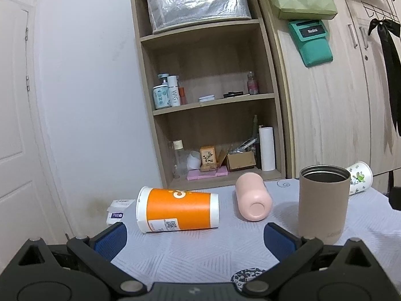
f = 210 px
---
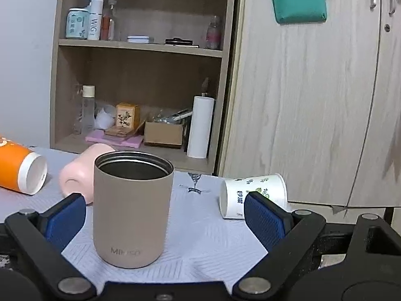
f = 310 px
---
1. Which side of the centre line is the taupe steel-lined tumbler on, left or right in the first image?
Right
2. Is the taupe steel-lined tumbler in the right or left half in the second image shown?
Left
